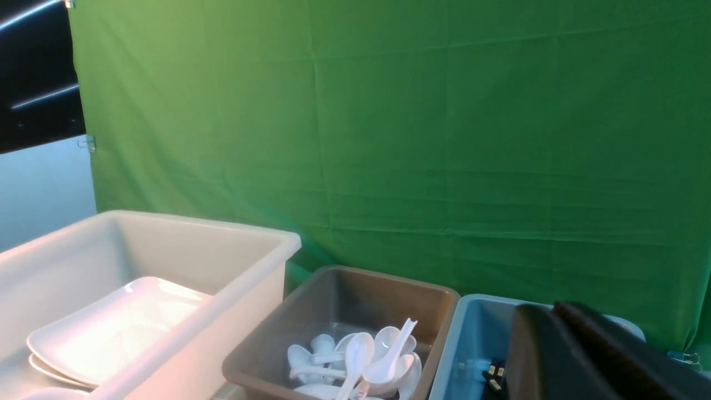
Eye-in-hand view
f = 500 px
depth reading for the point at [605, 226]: 62.3 centimetres
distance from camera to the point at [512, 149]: 63.7 centimetres
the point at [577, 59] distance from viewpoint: 57.8 centimetres
